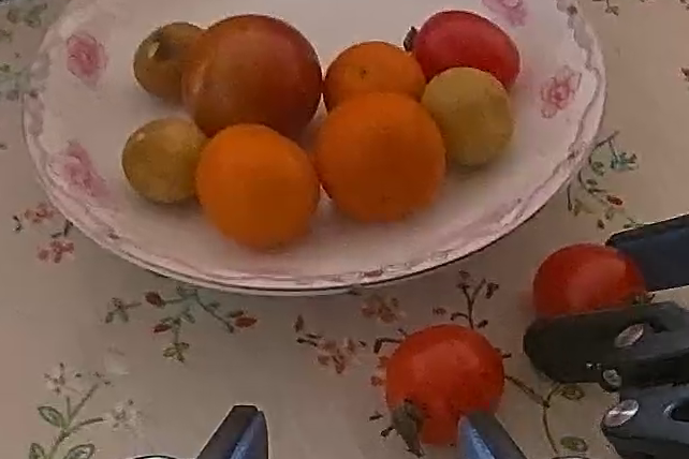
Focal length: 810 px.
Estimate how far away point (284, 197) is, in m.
0.212
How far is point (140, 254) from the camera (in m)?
0.193
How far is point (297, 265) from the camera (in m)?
0.214
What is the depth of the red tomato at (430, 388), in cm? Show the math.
Actual span ~ 3.0 cm
Edges: (393, 421), (488, 340)
Span in pixels = sqrt((488 - 393)**2 + (421 - 340)**2) = 125 px
Distance = focal length * actual span / span in pixels = 810 * 3.0 / 125 = 19.4 cm
